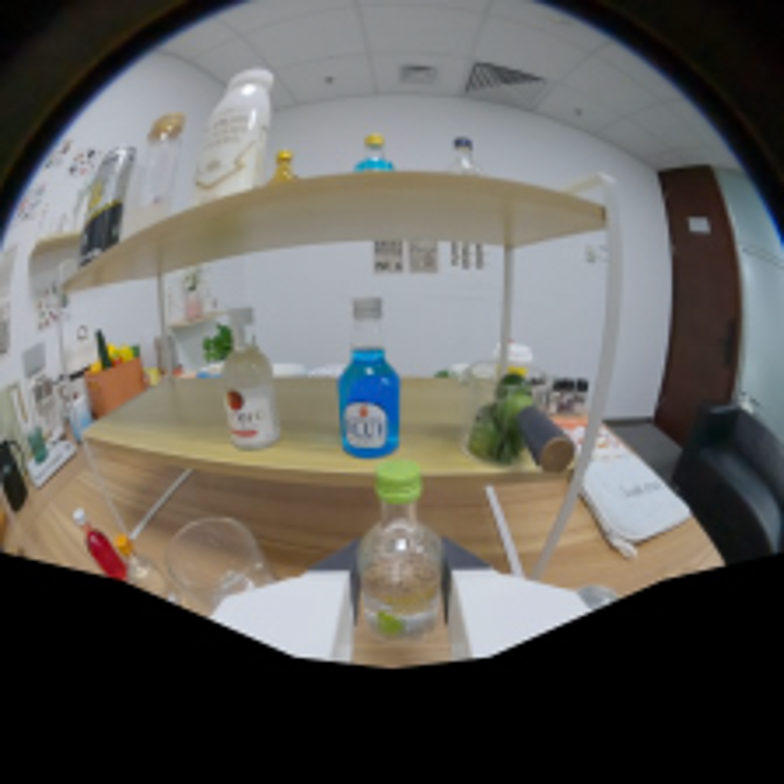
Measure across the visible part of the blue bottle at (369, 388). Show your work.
Real size ≈ 9.7 cm
Edge pixels: (369, 299), (369, 456)
Size in pixels = 456 − 299 = 157 px
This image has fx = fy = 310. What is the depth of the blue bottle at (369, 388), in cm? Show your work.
Distance from the camera = focal length × real size ÷ size in pixels = 310 × 9.7 ÷ 157 = 19.2 cm
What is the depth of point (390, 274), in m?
1.851
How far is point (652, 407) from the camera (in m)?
2.099
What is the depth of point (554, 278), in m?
1.800
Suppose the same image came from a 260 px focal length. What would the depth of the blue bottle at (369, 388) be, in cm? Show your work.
Distance from the camera = focal length × real size ÷ size in pixels = 260 × 9.7 ÷ 157 = 16.1 cm
